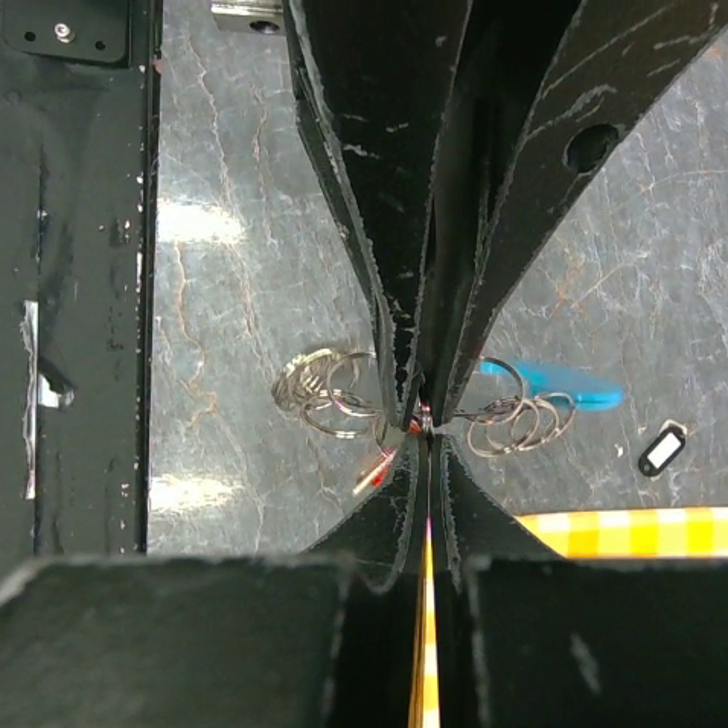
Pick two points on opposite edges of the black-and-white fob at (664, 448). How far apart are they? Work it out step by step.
True size ≈ 5.0 cm
Endpoints: (645, 474), (681, 427)
Apparent size = √((681 - 645)² + (474 - 427)²) = 59 px
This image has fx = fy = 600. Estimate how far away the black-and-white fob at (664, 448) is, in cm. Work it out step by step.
Distance from the camera = focal length × true size / apparent size = 600 × 5.0 / 59 = 50.8 cm
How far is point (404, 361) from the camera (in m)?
0.124
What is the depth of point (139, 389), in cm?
39.4
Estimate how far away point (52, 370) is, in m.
0.380
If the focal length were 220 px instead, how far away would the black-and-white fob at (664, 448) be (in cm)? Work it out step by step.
Distance from the camera = focal length × true size / apparent size = 220 × 5.0 / 59 = 18.6 cm
